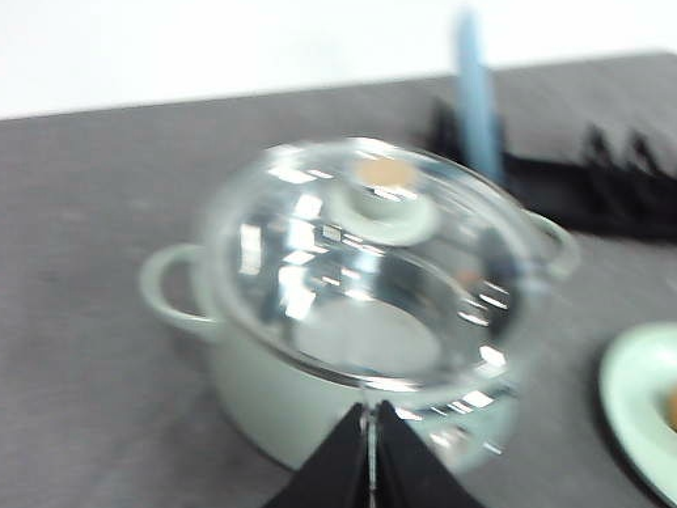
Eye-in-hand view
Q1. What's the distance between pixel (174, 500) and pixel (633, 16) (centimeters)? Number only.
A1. 105

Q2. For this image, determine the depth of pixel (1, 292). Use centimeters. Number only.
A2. 55

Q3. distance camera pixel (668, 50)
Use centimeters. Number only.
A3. 111

